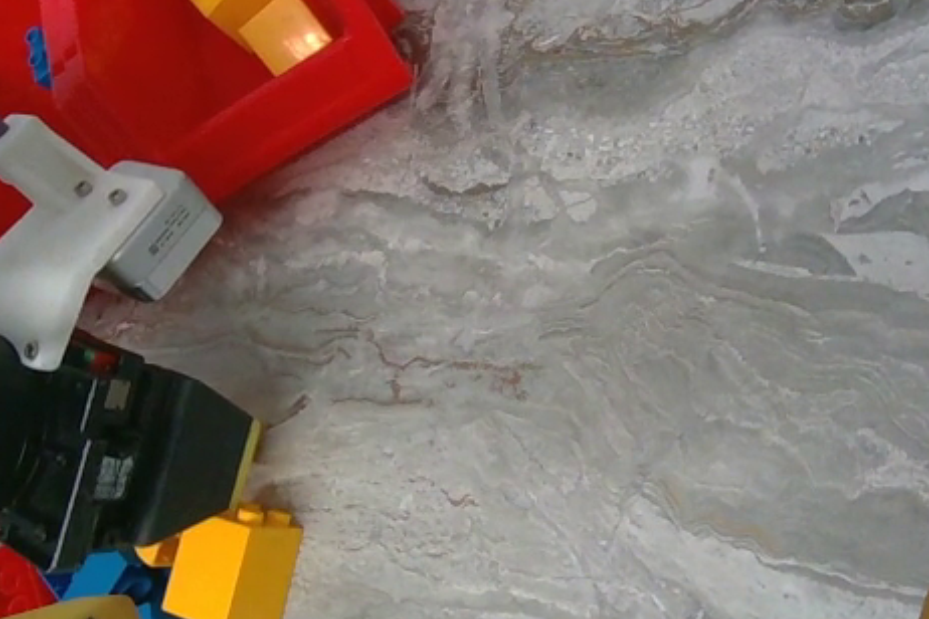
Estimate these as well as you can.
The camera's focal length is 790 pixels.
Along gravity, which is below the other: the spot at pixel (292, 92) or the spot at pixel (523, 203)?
the spot at pixel (523, 203)
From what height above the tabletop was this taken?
26.4 centimeters
